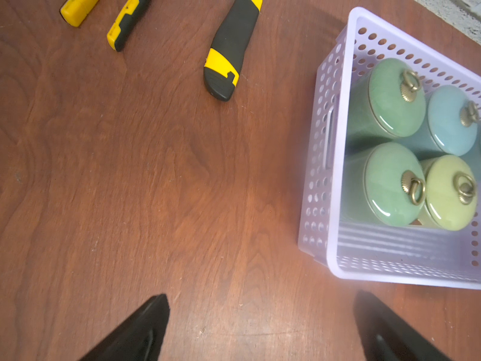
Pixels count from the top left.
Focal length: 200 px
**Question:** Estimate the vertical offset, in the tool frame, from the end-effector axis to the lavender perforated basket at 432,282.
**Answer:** 8.7 cm down

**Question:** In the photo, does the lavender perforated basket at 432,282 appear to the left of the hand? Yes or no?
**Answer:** no

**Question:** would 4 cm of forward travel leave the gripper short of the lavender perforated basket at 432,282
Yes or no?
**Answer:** yes

